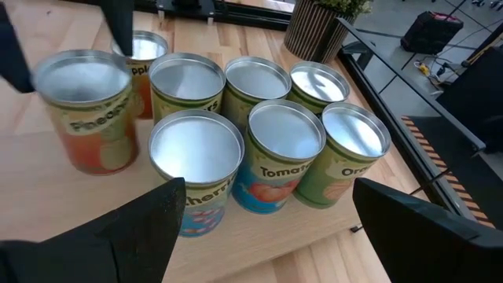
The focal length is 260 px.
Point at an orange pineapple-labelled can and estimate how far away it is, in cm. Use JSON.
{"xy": [85, 110], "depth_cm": 19.6}
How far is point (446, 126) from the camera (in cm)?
203.0
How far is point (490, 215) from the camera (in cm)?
152.7
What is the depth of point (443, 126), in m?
2.018
